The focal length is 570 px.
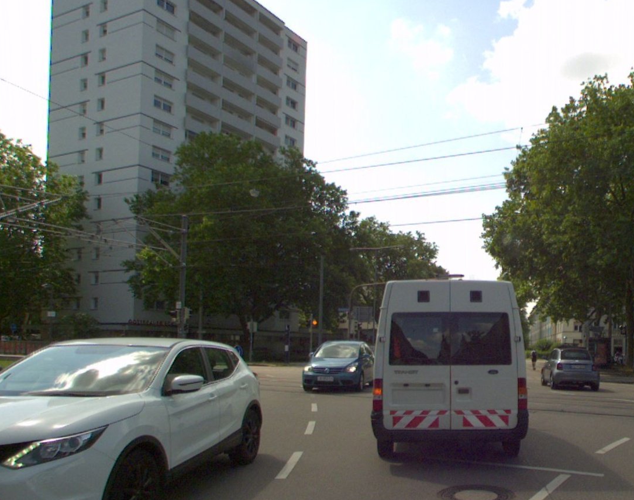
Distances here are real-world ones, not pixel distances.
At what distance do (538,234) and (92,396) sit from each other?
31389 millimetres

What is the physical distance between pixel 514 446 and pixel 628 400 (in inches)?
366

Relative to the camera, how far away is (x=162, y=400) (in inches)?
209

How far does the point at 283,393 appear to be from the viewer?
1609 cm

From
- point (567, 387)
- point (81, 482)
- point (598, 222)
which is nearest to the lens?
point (81, 482)

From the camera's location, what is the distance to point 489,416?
6.34 metres

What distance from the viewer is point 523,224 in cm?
3264

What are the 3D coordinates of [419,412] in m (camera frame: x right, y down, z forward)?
(1.21, 1.91, 6.55)

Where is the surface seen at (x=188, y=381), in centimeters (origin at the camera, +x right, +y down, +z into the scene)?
(-117, 126, 573)

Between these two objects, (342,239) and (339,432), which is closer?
(339,432)

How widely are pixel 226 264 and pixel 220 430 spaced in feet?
151

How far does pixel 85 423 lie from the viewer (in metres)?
4.71

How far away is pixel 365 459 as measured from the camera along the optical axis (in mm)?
6938

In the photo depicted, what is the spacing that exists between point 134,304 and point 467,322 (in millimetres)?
60882

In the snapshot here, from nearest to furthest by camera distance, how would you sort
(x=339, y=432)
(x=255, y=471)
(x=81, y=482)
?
(x=81, y=482)
(x=255, y=471)
(x=339, y=432)

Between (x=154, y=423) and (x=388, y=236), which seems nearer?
(x=154, y=423)

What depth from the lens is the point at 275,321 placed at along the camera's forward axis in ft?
268

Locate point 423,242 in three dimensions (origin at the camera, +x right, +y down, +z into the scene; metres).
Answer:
(14.90, -1.14, 78.86)

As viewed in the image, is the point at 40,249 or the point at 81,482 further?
the point at 40,249

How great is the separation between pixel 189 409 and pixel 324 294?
46644 mm

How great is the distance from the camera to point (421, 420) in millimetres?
6495

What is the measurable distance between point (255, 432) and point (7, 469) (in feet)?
10.8

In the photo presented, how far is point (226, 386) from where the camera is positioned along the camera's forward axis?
6640 mm
